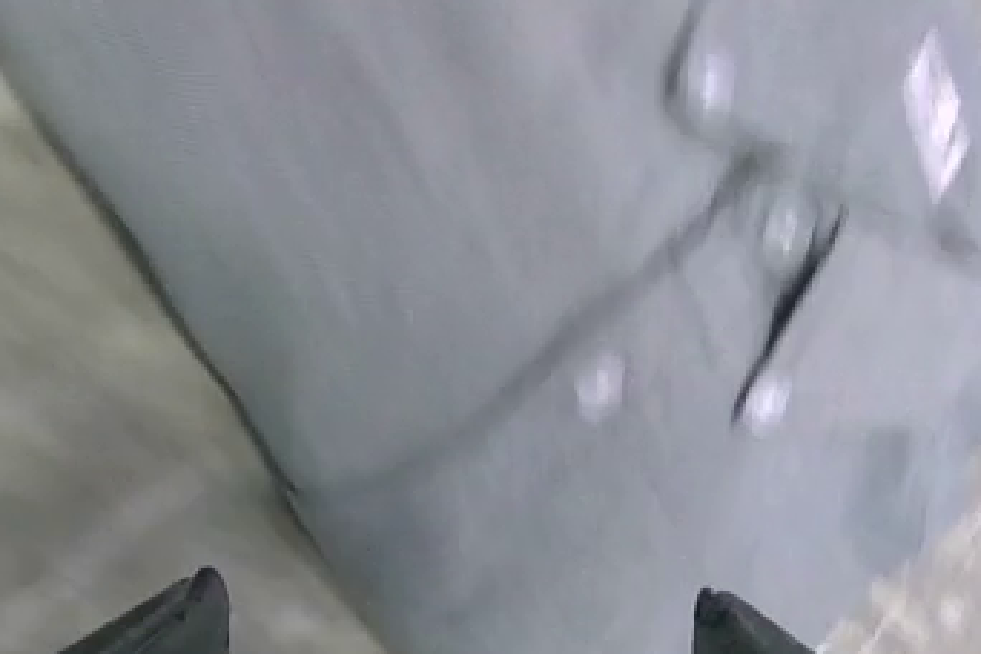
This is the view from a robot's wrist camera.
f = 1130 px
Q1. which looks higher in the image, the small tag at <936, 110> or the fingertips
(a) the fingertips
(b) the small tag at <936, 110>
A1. b

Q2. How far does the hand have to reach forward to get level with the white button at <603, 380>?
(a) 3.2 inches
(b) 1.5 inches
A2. a

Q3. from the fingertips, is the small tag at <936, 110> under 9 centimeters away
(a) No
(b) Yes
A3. a

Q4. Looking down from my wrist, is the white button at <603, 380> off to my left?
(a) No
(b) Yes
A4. a

